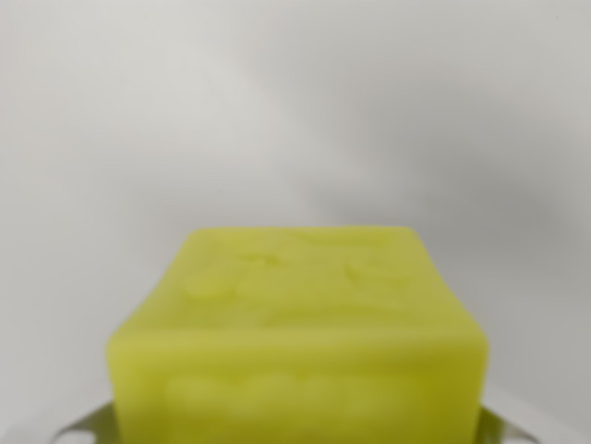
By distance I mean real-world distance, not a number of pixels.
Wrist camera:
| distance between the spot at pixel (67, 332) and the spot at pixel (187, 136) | 12cm |
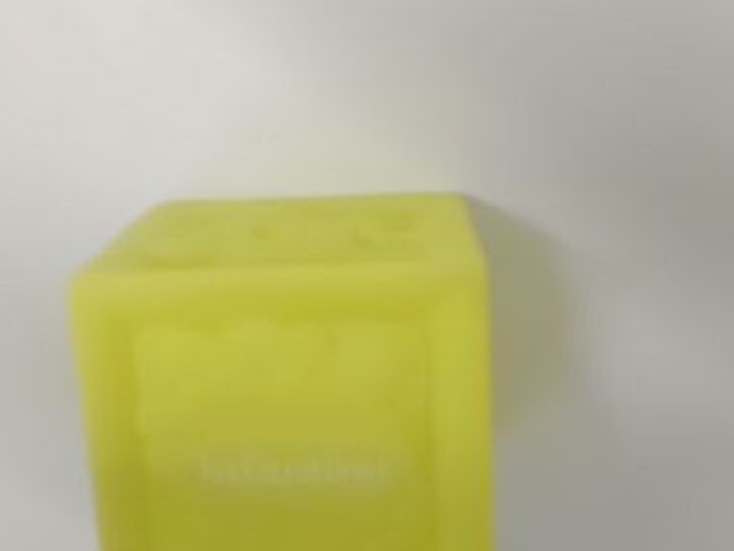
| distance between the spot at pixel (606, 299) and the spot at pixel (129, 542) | 9cm |
